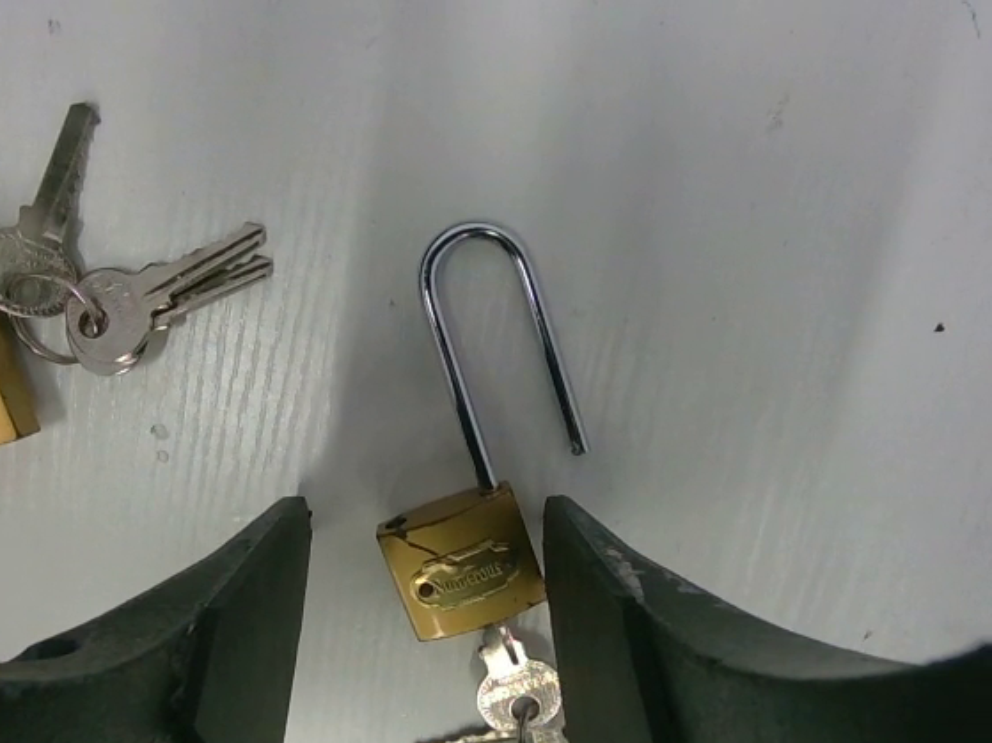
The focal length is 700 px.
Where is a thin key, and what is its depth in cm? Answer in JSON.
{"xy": [11, 265], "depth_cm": 13.5}
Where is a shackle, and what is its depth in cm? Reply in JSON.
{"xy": [497, 234], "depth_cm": 13.8}
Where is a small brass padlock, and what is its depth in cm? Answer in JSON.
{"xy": [462, 559], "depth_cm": 14.2}
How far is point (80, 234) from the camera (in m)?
0.140
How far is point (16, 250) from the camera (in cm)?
13.5
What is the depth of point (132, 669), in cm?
6.5
